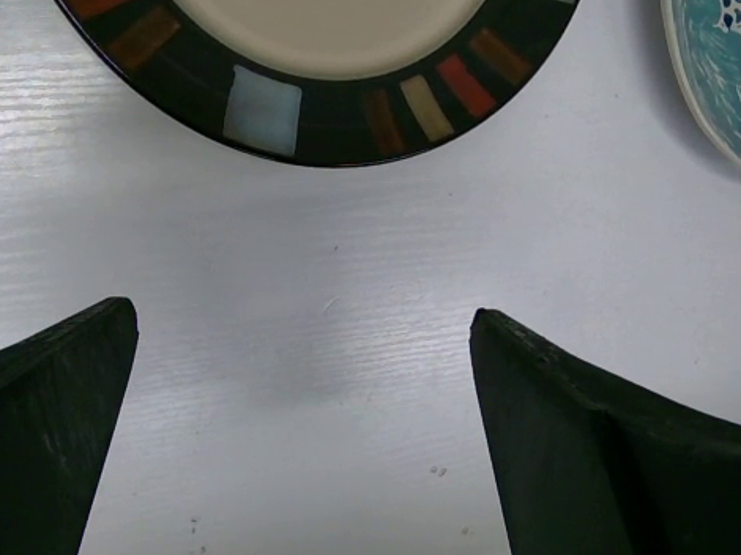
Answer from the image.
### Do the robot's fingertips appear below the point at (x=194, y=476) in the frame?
No.

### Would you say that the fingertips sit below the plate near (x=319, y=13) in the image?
Yes.

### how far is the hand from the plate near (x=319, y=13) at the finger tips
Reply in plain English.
13.4 cm in a straight line.

